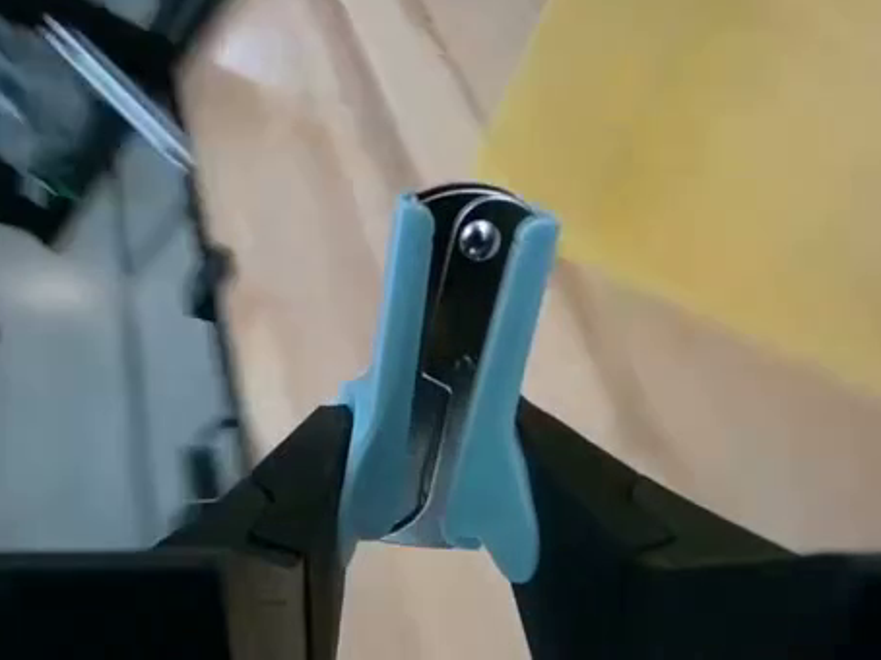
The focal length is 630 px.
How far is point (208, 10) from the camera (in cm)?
54.2
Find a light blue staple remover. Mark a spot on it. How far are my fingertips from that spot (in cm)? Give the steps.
Where the fingertips would meet: pixel (417, 422), depth ≈ 10.9 cm
Light blue staple remover: pixel (437, 484), depth ≈ 9.0 cm
Ahead = object depth - fingertip depth = 9.0 - 10.9 = -1.9 cm
Right of the fingertips ≈ 0.1 cm
Down from the fingertips ≈ 0.6 cm
Straight-line distance = √(ahead² + right² + down²) = √((-1.9)² + 0.1² + 0.6²) = 2.0 cm
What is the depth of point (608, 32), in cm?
26.6
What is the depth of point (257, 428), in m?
0.406
